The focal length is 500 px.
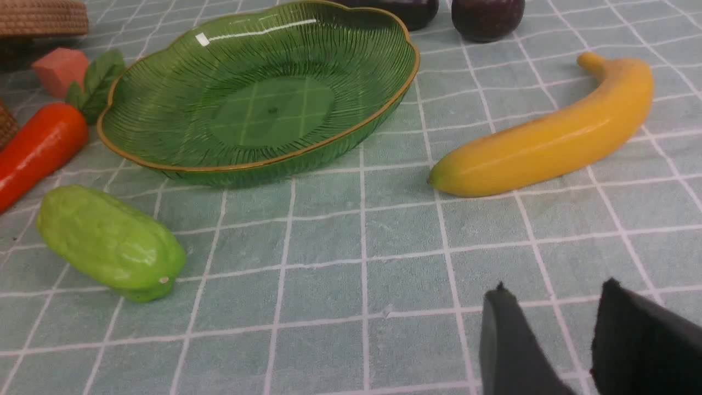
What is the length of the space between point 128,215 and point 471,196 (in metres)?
0.20

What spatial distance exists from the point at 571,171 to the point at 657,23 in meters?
0.22

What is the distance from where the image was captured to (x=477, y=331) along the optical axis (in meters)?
0.24

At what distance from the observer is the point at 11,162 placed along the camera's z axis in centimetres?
37.4

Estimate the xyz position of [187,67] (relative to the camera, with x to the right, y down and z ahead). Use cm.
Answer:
(-16.0, -12.8, 45.9)

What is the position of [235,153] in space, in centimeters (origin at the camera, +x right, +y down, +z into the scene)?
(-9.7, -4.0, 38.1)

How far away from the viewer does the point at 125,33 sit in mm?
603

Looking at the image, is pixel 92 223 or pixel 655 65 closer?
pixel 92 223

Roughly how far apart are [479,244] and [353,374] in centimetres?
10.3

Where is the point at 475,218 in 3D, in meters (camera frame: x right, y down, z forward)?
(0.068, 0.007, 0.299)

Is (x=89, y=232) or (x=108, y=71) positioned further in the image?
(x=108, y=71)

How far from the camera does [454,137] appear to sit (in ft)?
1.18

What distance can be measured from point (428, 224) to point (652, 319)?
20.8cm

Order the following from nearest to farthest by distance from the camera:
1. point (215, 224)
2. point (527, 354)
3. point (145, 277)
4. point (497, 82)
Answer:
point (527, 354) < point (145, 277) < point (215, 224) < point (497, 82)

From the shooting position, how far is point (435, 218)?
0.30 metres

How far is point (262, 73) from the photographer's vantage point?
46.9cm

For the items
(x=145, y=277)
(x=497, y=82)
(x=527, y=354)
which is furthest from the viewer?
(x=497, y=82)

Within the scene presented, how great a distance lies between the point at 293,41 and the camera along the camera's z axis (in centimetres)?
47.3

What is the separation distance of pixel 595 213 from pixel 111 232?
270 mm

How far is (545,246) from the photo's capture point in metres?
0.28

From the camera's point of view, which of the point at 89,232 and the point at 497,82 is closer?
the point at 89,232

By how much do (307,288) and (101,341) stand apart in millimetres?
117

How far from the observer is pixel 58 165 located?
40.4cm
